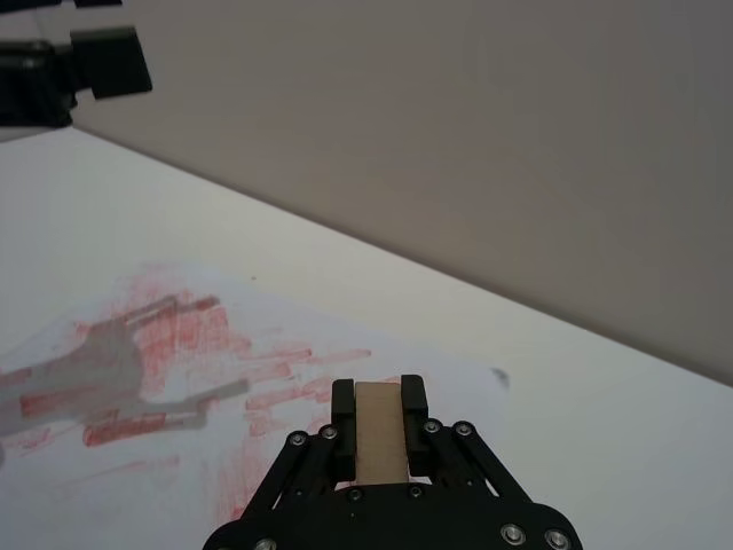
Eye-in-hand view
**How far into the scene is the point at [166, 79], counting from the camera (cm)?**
Somewhere near 46.1 centimetres.

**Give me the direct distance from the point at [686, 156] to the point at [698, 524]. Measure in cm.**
Looks like 18.9 centimetres.

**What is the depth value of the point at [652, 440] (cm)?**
About 25.6 centimetres from the camera.

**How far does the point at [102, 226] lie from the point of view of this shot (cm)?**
41.5 centimetres or so.

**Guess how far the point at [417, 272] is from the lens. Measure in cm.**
Approximately 37.7 centimetres.

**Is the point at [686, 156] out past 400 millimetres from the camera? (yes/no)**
no

